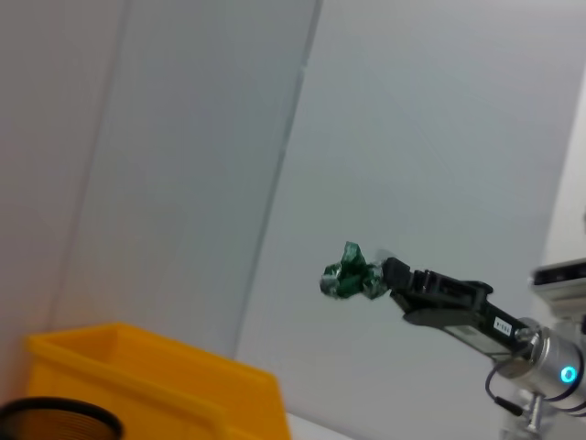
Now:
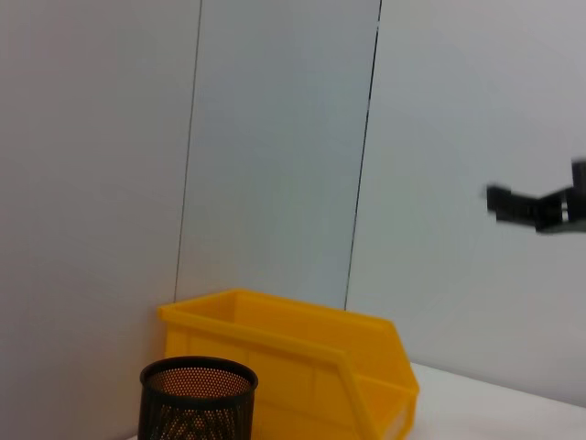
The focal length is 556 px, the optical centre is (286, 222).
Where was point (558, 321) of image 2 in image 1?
[430, 388]
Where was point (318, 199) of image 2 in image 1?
[220, 239]
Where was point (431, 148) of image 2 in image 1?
[337, 205]
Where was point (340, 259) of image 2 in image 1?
[234, 302]
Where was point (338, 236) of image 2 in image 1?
[235, 278]
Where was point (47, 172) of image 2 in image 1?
out of view
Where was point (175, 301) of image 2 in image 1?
[48, 330]
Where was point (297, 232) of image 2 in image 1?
[194, 270]
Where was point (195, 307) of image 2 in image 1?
[69, 340]
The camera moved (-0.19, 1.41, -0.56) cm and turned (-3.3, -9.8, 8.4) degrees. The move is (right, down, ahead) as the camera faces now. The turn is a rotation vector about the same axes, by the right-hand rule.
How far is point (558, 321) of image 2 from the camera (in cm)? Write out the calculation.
In image 1: (430, 388)
Lens distortion: small
With the camera's turn undone = (430, 388) rotated by (3.3, 9.8, -8.4) degrees = (556, 332)
Parallax in y = 332 - 321 = 11 px
Pixels from centre = 332 - 222 = 110 px
Depth = (focal length * move down - pixels from centre * move ahead) / parallax = (556 * 1.41 - 110 * (-0.56)) / 11 = (783.96 - (-61.6)) / 11 = 845.56 / 11 = 76.9 cm
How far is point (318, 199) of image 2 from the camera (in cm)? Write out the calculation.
In image 1: (220, 239)
Lens distortion: small
With the camera's turn undone = (220, 239) rotated by (3.3, 9.8, -8.4) degrees = (316, 209)
Parallax in y = 209 - 199 = 10 px
Pixels from centre = 209 - 222 = -13 px
Depth = (focal length * move down - pixels from centre * move ahead) / parallax = (556 * 1.41 - (-13) * (-0.56)) / 10 = (783.96 - 7.28) / 10 = 776.68 / 10 = 77.7 cm
